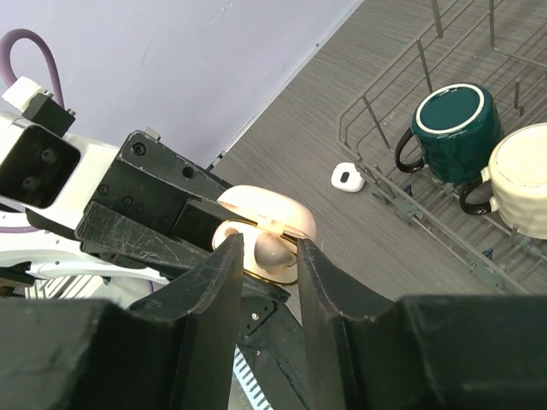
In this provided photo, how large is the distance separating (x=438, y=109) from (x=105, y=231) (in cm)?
35.2

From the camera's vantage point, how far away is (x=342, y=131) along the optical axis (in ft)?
1.872

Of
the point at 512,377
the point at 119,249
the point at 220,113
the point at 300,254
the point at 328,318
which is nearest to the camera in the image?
the point at 512,377

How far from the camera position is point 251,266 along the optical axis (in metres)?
0.161

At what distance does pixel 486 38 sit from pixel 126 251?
0.583m

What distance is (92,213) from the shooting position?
18.4cm

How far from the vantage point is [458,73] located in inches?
19.80

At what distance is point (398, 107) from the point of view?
53.5cm

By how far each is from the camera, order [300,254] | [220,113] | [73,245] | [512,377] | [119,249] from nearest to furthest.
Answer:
[512,377] → [300,254] → [119,249] → [73,245] → [220,113]

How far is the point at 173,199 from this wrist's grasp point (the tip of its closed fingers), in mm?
92

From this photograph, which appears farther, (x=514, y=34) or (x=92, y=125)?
(x=92, y=125)

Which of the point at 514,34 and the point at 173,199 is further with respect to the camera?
the point at 514,34

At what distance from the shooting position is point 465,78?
0.494 m

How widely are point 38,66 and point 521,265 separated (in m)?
0.711

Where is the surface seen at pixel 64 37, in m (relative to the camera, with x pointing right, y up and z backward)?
(-0.323, 0.257, -0.508)

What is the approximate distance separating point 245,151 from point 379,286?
37.5 centimetres

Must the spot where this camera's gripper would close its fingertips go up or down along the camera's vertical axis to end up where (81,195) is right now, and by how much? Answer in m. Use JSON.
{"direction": "up", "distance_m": 0.024}

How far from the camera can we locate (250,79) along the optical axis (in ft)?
2.370

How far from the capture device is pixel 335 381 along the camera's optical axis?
65 millimetres

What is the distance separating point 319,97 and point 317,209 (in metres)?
0.229

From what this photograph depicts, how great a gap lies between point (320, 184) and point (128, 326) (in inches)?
20.69

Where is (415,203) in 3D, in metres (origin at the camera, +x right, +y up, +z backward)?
(0.130, 0.001, -0.307)

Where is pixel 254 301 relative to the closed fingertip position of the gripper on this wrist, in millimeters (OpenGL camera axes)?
(-29, -135, -374)

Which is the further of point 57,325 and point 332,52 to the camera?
point 332,52

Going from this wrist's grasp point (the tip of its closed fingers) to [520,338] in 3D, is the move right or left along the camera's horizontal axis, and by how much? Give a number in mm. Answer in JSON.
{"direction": "right", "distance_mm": 26}

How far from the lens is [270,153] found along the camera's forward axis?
0.642m

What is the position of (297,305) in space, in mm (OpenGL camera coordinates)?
(34, -150, -496)
